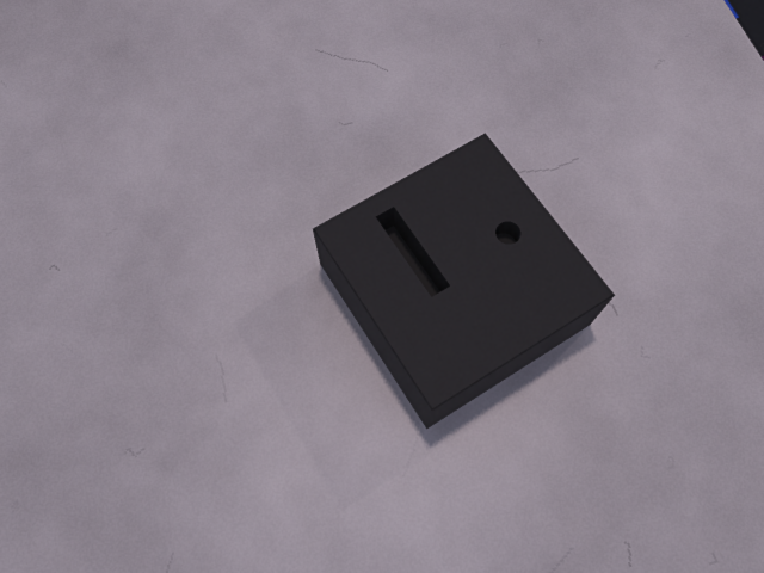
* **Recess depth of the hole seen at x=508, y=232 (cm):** 0.9
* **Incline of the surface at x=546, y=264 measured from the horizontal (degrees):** 0
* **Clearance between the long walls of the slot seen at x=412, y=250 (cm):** 0.7
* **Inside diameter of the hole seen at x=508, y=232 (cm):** 0.9
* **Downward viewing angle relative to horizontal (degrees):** 68
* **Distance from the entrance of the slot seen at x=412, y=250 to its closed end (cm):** 1.5
